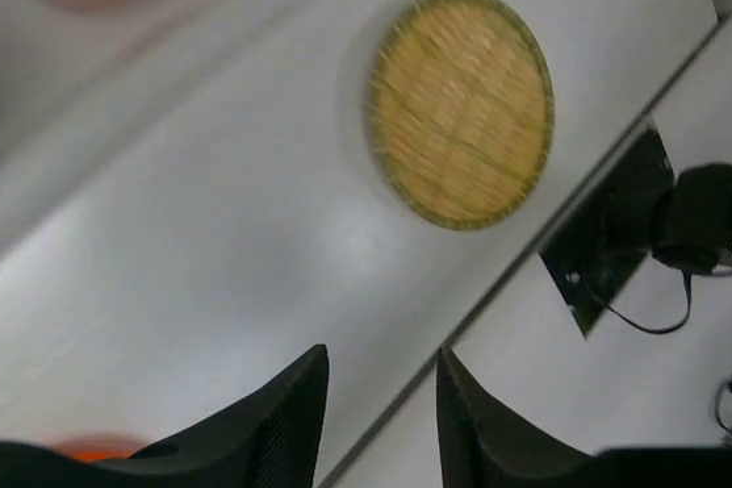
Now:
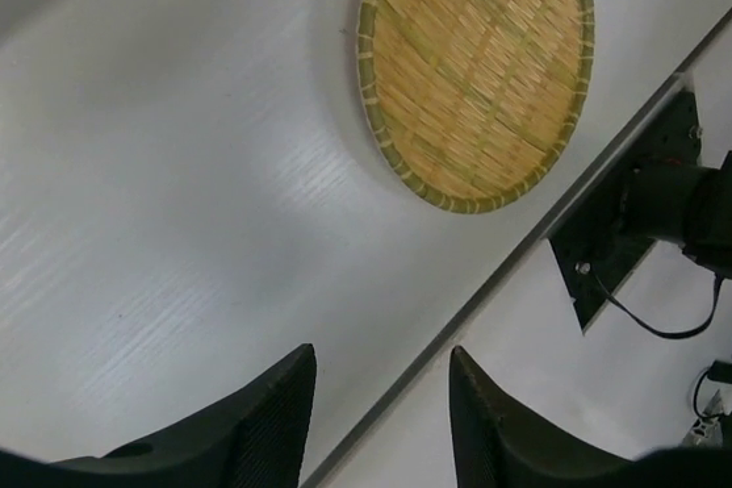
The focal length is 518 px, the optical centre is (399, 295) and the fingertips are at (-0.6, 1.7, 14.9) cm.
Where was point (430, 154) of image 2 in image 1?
[429, 187]
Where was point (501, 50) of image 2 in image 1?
[479, 110]
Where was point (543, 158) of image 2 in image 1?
[522, 187]
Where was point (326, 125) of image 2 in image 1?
[351, 169]
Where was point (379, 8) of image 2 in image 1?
[382, 89]
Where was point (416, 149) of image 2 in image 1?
[418, 184]
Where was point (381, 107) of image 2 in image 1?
[390, 155]
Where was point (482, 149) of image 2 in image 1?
[471, 182]
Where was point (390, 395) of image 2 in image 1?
[404, 394]
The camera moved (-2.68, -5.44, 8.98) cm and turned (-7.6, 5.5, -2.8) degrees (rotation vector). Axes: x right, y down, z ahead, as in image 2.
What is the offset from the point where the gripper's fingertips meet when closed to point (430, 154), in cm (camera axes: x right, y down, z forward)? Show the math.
Match in image 1: (429, 187)
Lens distortion: small
With the camera's turn undone = (429, 187) rotated by (7.6, -5.5, 2.8) degrees = (387, 113)
Disparity in x = 387 - 430 = -43 px
Pixels from centre = 387 - 399 = -12 px
Depth = (focal length * move right - pixels from centre * move ahead) / disparity = (518 * (-2.68) - (-12) * 8.98) / (-43) = (-1388.24 - (-107.76)) / (-43) = -1280.48 / (-43) = 29.8 cm
Right of the camera = (x - centre x) * depth / focal length = (430 - 399) * 29.8 / 518 = 1.8 cm
Down from the camera = (y - centre y) * depth / focal length = (154 - 295) * 29.8 / 518 = -8.1 cm
Offset = (right, down, depth) - fingertips = (1.8, -8.1, 29.8) - (-0.6, 1.7, 14.9) = (2.4, -9.8, 14.9) cm
Would the fingertips close on that exact spot? no
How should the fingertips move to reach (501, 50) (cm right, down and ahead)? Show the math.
Match in image 1: (479, 110)
Lens distortion: small
With the camera's turn undone = (479, 110) rotated by (7.6, -5.5, 2.8) degrees = (443, 34)
Disparity in x = 443 - 501 = -58 px
Pixels from centre = 443 - 399 = 44 px
Depth = (focal length * move right - pixels from centre * move ahead) / disparity = (518 * (-2.68) - 44 * 8.98) / (-58) = (-1388.24 - 395.12) / (-58) = -1783.36 / (-58) = 30.7 cm
Right of the camera = (x - centre x) * depth / focal length = (501 - 399) * 30.7 / 518 = 6.0 cm
Down from the camera = (y - centre y) * depth / focal length = (50 - 295) * 30.7 / 518 = -14.5 cm
Offset = (right, down, depth) - fingertips = (6.0, -14.5, 30.7) - (-0.6, 1.7, 14.9) = (6.6, -16.2, 15.8) cm
Would the fingertips close on that exact spot? no
